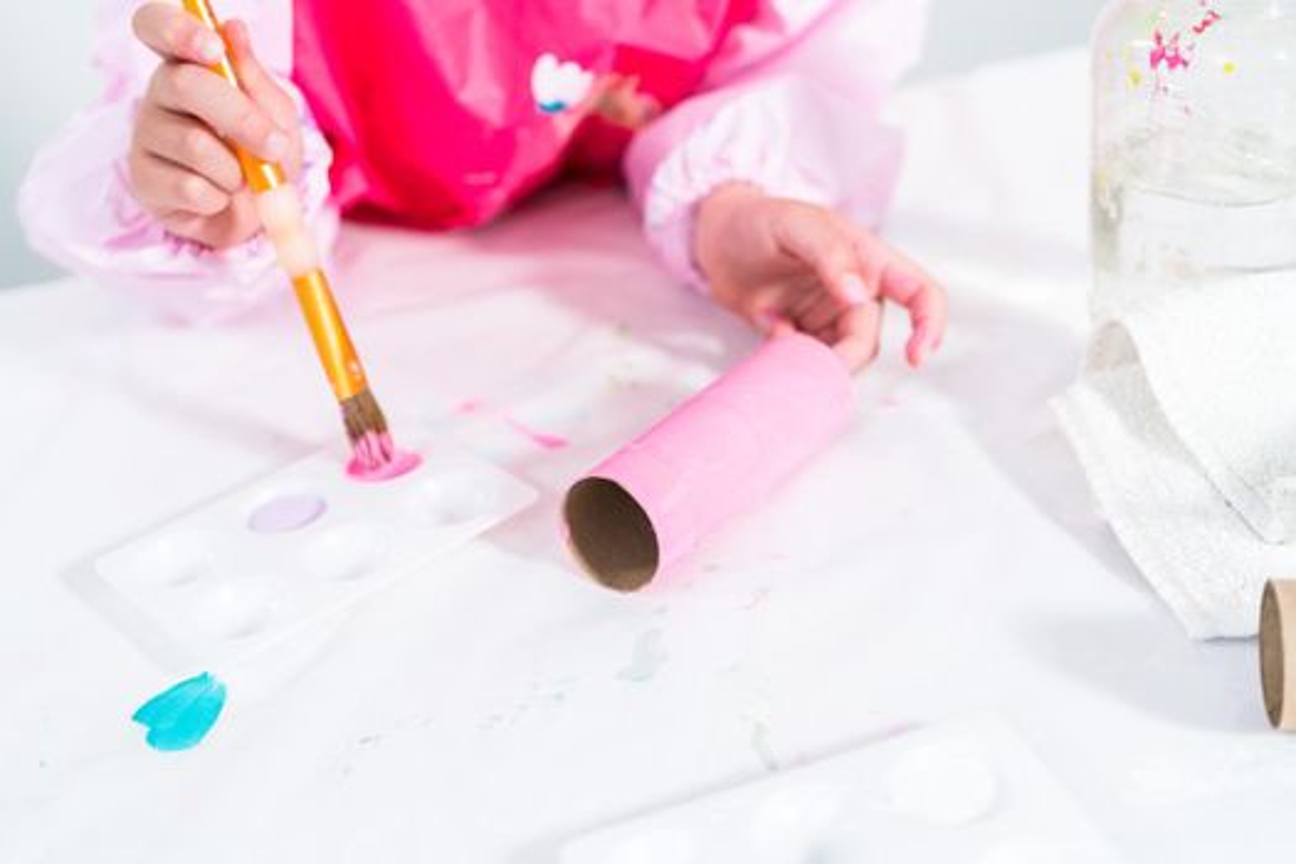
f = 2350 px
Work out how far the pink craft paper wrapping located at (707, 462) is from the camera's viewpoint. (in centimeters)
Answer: 74.4 cm
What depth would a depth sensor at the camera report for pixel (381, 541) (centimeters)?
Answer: 76.4 cm
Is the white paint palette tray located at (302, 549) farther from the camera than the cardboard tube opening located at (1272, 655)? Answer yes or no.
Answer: yes
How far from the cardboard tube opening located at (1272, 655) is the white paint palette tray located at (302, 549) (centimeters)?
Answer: 30.5 cm
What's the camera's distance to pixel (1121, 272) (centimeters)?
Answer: 81.6 cm
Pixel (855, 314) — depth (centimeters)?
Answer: 85.4 cm
